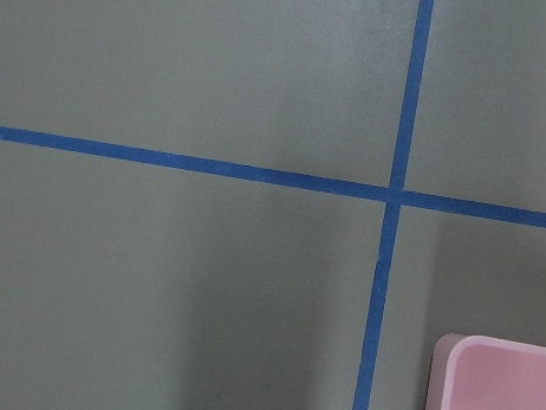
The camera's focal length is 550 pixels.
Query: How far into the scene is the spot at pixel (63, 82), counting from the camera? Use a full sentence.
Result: The range from the camera to the spot at pixel (63, 82) is 414 mm.
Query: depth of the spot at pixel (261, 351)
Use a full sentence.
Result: The scene depth at the spot at pixel (261, 351) is 369 mm.
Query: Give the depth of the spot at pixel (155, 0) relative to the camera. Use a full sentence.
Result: The distance between the camera and the spot at pixel (155, 0) comes out to 411 mm.
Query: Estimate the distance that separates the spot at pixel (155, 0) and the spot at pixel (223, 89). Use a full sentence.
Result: The spot at pixel (155, 0) and the spot at pixel (223, 89) sit about 87 mm from each other.
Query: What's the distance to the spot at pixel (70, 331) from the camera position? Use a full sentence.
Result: The spot at pixel (70, 331) sits 390 mm from the camera.
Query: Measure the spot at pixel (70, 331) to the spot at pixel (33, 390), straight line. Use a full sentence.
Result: The real-world distance between the spot at pixel (70, 331) and the spot at pixel (33, 390) is approximately 47 mm.
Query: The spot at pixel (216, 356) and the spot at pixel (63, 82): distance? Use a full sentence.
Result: Going straight from the spot at pixel (216, 356) to the spot at pixel (63, 82) covers 229 mm.
